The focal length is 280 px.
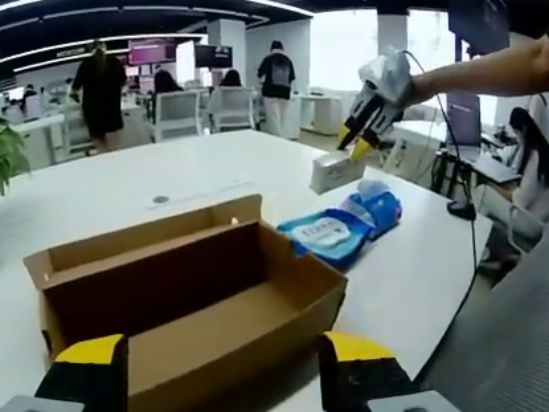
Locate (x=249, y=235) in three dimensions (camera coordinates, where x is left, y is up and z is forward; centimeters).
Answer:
(3.3, -3.8, 36.8)

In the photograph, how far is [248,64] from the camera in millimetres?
6600

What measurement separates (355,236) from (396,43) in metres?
5.228

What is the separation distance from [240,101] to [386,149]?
2.175 m

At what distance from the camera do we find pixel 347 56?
16.105ft

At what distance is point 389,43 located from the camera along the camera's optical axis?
13.875 feet

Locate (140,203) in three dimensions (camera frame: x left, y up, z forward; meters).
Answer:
(0.304, 0.008, 0.589)

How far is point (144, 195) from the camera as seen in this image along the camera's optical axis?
629mm

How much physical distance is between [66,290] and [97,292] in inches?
1.39

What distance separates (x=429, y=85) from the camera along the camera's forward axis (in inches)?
15.13

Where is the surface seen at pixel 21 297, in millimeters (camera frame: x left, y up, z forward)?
(378, -141, 278)

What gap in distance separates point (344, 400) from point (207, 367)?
0.144 meters

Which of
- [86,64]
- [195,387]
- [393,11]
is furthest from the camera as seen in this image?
[393,11]

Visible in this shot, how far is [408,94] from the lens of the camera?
39.0 cm

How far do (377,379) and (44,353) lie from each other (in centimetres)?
35.6

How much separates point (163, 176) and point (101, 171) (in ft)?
0.825

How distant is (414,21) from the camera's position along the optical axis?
3.731 meters

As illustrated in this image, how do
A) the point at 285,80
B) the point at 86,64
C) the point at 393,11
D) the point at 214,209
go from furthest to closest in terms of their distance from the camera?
the point at 393,11, the point at 285,80, the point at 86,64, the point at 214,209

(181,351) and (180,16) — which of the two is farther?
(180,16)

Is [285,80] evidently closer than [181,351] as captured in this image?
No

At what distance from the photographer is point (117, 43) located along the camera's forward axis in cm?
470.9

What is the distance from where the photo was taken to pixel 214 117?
10.436 ft
